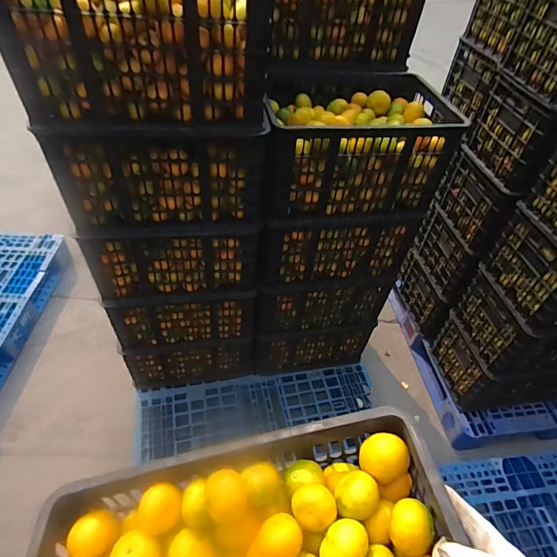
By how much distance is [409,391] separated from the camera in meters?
1.962

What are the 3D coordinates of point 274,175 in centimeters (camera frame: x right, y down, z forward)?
(-0.9, -25.9, 96.8)

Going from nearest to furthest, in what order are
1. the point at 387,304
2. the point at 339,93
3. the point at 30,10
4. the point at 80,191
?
the point at 30,10 < the point at 80,191 < the point at 339,93 < the point at 387,304

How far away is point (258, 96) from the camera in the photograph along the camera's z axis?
0.807 metres

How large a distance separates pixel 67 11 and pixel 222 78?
0.275 m

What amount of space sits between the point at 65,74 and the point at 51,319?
5.707 ft

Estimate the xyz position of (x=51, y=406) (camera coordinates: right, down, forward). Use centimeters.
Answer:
(-104.3, 58.8, 177.7)

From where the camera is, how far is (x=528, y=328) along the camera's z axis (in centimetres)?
128.1

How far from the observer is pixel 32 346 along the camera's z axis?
2.008 metres

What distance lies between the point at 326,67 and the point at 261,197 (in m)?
0.485

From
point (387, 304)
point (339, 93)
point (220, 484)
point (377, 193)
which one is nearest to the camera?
point (220, 484)

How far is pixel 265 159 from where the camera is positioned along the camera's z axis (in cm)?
92.6

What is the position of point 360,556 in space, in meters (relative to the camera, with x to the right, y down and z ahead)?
(0.092, 0.312, 0.434)

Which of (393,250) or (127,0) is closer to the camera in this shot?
(127,0)

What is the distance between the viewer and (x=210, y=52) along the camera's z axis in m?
0.730

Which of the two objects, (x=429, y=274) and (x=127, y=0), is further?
(x=429, y=274)

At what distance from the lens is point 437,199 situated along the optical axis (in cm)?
172.1

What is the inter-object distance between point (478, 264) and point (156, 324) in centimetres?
122.7

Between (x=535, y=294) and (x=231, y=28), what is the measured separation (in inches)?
45.84

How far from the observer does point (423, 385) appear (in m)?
1.970

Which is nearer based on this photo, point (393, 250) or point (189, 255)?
point (189, 255)

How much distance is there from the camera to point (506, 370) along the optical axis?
145.7 centimetres

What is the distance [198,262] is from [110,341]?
112.1 cm
